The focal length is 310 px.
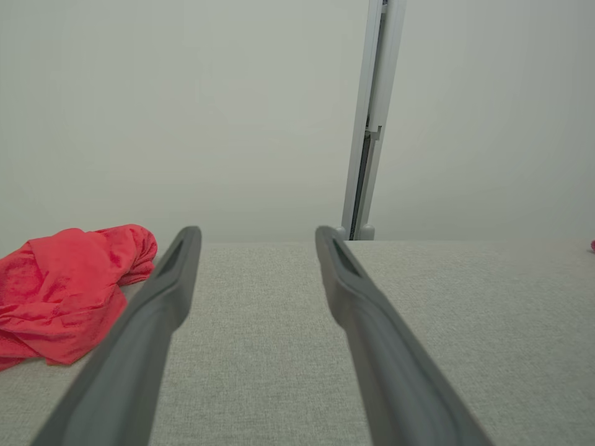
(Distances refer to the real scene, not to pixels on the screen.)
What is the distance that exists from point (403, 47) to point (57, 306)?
0.780 metres

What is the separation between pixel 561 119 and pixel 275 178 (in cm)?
74.9

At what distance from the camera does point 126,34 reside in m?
0.562

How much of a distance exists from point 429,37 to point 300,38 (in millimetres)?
292

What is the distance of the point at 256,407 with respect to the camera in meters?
0.222

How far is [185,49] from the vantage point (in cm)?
59.4

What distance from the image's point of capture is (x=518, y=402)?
0.797 feet

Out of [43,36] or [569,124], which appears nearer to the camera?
[43,36]

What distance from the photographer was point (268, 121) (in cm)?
68.4

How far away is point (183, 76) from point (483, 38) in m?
0.679

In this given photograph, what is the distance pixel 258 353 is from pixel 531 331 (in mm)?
268

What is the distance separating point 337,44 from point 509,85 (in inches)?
17.26

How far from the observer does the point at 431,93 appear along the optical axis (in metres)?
0.732

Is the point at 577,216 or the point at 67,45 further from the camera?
the point at 577,216

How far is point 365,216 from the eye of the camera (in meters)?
0.849

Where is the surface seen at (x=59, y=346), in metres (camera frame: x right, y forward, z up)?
(-0.202, 0.235, -0.106)

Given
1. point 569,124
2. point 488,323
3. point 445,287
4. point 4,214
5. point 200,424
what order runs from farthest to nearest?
1. point 569,124
2. point 4,214
3. point 445,287
4. point 488,323
5. point 200,424

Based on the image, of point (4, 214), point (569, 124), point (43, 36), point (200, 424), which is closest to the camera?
point (200, 424)

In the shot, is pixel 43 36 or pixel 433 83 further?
pixel 433 83

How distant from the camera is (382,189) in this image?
0.822 m

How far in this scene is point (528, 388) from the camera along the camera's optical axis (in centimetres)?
25.5

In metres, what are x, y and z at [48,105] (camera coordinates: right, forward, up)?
(-0.542, 0.585, 0.256)

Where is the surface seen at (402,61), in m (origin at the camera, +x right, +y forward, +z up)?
(0.236, 0.692, 0.367)
